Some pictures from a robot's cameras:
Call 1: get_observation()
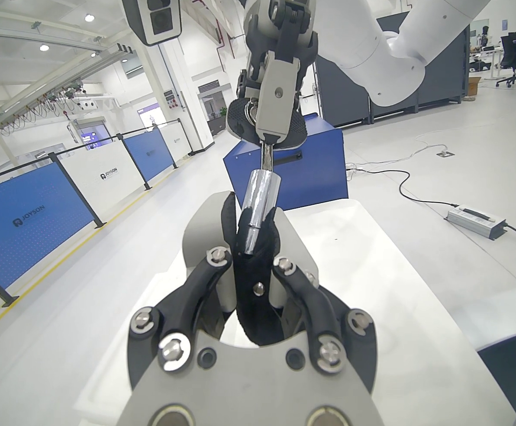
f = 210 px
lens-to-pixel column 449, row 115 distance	3.0 meters
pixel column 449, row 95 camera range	3.3 meters
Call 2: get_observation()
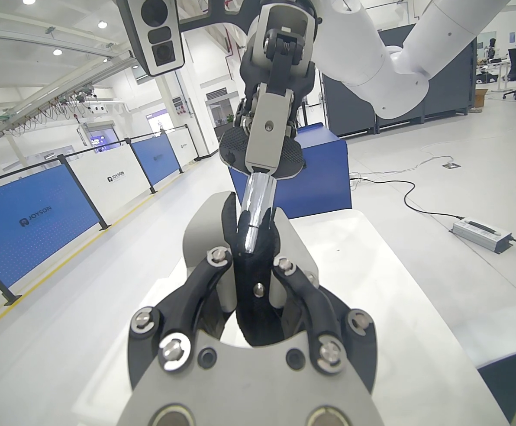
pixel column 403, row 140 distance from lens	3.1 meters
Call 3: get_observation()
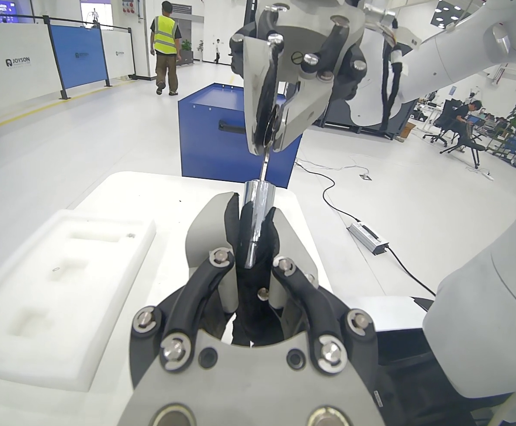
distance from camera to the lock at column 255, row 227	0.1 meters
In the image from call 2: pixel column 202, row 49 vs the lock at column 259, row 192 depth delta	6.0 meters
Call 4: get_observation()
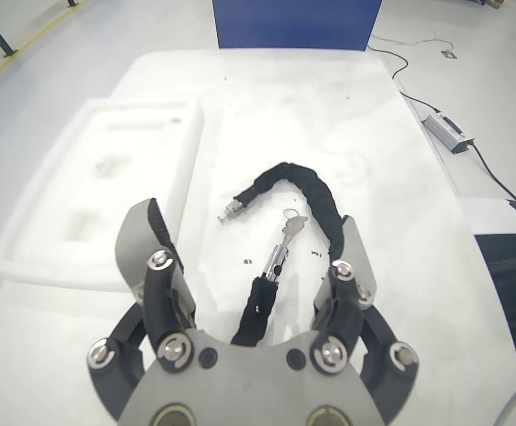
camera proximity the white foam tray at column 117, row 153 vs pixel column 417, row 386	Pixel column 417, row 386
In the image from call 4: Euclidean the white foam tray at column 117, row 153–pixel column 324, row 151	0.3 meters
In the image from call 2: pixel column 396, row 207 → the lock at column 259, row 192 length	1.9 meters
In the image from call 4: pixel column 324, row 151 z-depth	0.3 meters
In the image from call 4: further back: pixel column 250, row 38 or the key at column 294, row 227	Pixel column 250, row 38
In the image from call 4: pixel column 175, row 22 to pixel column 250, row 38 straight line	2.2 meters
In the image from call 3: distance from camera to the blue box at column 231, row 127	0.6 meters
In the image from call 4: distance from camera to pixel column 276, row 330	0.2 meters
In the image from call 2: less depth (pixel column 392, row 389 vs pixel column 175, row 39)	Pixel column 175, row 39
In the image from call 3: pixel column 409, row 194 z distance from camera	2.3 meters
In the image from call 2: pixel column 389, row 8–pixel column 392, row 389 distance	7.3 meters
